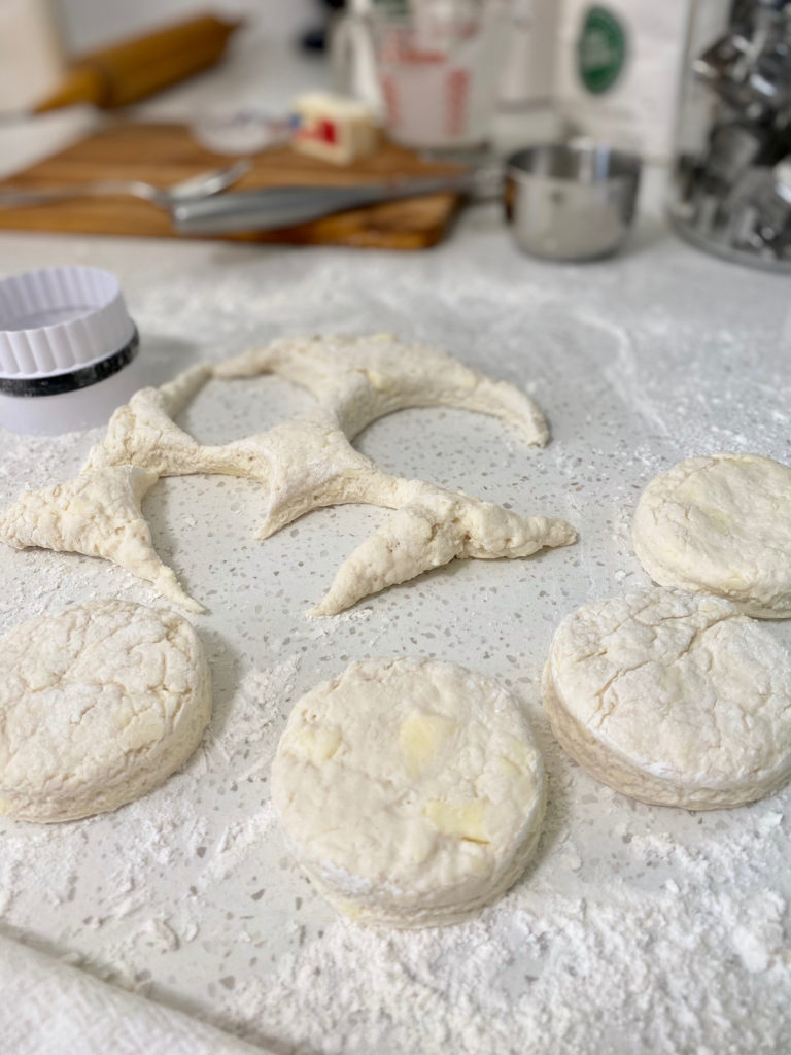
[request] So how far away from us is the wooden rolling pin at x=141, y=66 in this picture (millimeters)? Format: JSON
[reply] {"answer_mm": 729}
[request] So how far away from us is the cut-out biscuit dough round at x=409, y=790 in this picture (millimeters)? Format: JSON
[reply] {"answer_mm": 297}
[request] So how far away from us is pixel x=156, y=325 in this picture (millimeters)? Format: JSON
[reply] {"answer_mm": 472}
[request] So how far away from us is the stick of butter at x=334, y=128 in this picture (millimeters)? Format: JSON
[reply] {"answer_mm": 575}
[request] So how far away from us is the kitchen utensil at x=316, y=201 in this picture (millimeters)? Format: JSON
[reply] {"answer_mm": 512}
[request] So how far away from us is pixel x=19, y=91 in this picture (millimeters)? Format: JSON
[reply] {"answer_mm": 745}
